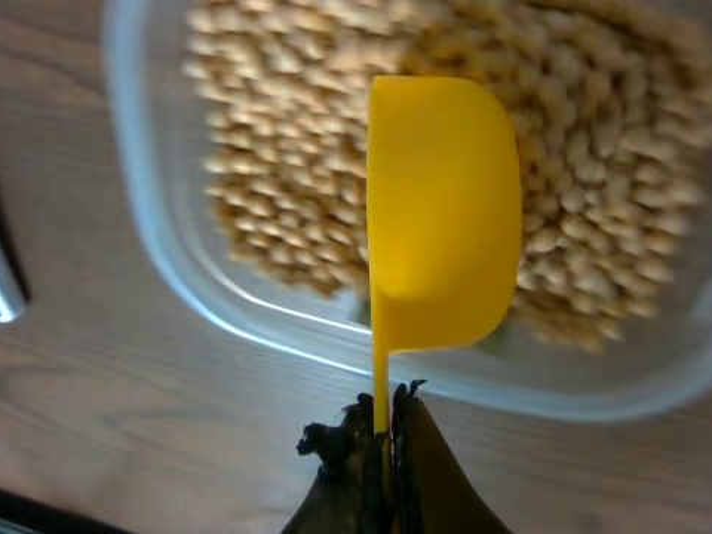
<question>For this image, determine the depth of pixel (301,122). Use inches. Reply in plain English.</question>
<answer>The distance from the camera to pixel (301,122) is 5.3 inches.</answer>
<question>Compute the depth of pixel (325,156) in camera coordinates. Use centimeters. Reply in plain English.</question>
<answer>In this image, the depth of pixel (325,156) is roughly 13.7 centimeters.</answer>
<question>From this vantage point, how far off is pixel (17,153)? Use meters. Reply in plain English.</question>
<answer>From the lens, pixel (17,153) is about 0.237 meters away.</answer>
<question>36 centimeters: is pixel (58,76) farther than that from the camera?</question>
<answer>No.</answer>
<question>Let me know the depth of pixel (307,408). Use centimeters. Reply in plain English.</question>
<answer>The distance from the camera to pixel (307,408) is 27.7 centimeters.</answer>
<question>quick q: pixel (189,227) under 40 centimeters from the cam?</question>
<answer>Yes.</answer>
